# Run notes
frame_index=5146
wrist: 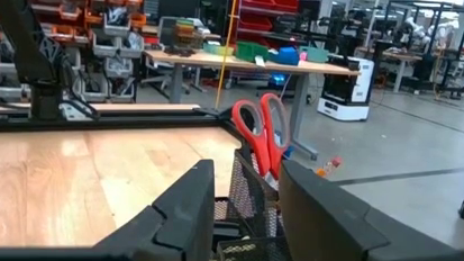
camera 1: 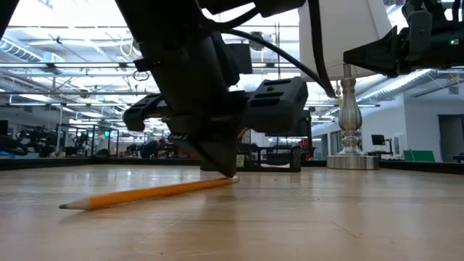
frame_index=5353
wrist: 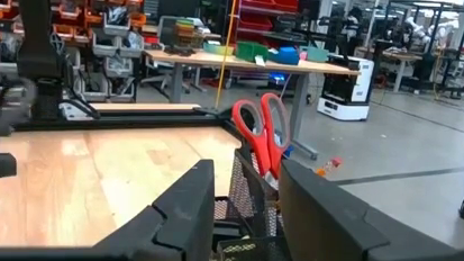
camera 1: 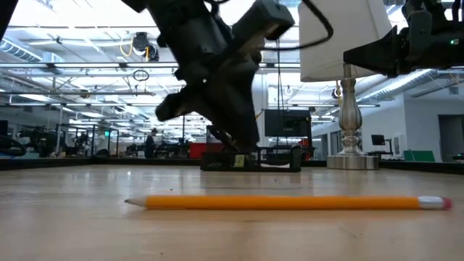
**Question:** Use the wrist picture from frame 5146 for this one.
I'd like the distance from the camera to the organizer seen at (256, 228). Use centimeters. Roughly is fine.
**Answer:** 40

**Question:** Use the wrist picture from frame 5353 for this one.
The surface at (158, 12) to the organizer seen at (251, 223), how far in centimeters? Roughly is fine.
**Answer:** 484

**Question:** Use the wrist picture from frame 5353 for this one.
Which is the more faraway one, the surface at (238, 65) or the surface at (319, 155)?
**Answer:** surface at (319, 155)

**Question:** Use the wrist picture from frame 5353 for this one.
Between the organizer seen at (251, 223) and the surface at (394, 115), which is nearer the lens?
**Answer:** organizer seen at (251, 223)

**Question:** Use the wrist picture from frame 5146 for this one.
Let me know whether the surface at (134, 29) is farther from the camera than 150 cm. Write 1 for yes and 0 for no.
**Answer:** 1

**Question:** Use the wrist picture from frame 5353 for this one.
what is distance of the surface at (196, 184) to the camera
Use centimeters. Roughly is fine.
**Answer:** 9

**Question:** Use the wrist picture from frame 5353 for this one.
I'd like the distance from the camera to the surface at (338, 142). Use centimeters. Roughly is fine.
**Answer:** 370

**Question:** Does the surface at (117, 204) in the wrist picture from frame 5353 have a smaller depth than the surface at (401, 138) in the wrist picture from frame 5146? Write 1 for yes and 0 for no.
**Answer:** 1

